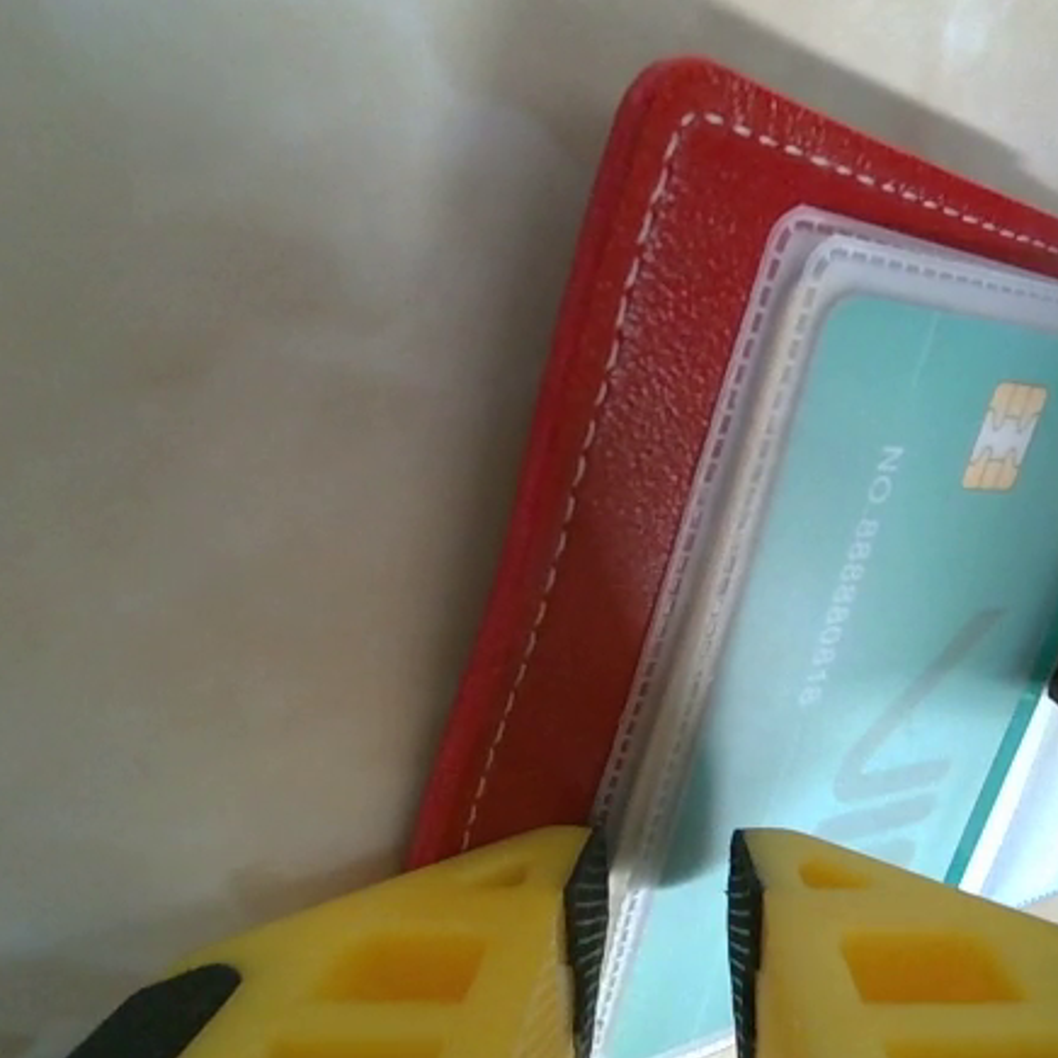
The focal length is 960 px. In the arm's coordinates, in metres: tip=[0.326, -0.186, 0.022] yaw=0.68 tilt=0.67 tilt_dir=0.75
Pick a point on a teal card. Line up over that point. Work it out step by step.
Teal card: pixel (867, 612)
Going straight down, the gripper lands at: (662, 869)
Gap right in the image ≈ 0.023 m
Gap up in the image ≈ 0.022 m
Image right, in the arm's axes = (cos(yaw), sin(yaw)) = (cos(0.68), sin(0.68)) = (0.778, 0.629)
Image up, in the arm's axes = (-sin(yaw), cos(yaw)) = (-0.629, 0.778)
Move = gap right * image right + gap up * image up = 0.023 * (0.778, 0.629) + 0.022 * (-0.629, 0.778) = (0.004, 0.032) m
Target = tip + move = (0.326, -0.186) + (0.004, 0.032) = (0.330, -0.154) m
Length of the move = sqrt(0.004^2 + 0.032^2) = 0.032 m
Lined up before moving (within 0.02 m)? 0.032 >= 0.02, so no
